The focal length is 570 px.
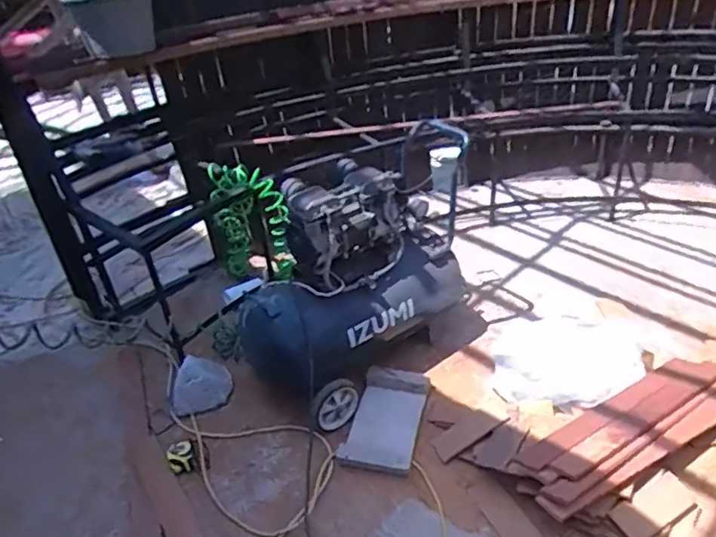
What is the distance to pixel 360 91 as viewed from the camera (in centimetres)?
244.5

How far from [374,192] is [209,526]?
0.883 m

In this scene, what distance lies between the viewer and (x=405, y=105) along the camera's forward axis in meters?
2.507

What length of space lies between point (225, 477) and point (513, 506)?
0.682m

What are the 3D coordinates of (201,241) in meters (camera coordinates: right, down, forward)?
(-0.614, -0.105, 2.247)

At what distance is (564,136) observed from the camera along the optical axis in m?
2.591

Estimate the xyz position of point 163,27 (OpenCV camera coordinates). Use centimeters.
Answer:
(-74.2, -91.9, 218.1)

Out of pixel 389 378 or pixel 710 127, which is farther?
pixel 710 127

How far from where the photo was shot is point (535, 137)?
256.7 cm

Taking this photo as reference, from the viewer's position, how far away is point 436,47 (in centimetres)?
254.2

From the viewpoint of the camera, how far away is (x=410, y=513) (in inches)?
51.12

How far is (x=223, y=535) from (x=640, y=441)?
95.4cm

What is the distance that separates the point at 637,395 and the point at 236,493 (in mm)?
1017

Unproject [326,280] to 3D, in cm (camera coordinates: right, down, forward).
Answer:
(-7.9, 2.9, 143.3)

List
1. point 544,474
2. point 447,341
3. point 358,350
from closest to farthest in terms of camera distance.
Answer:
point 544,474 < point 358,350 < point 447,341

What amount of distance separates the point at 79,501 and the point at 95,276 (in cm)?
77.7

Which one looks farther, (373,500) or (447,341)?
(447,341)

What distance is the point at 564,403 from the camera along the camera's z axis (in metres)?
1.444

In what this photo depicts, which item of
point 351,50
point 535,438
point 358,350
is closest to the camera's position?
point 535,438

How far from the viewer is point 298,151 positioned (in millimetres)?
2313

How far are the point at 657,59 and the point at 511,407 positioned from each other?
1.876 meters

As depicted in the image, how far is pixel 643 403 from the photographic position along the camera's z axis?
1401 millimetres

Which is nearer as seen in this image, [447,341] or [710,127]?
[447,341]
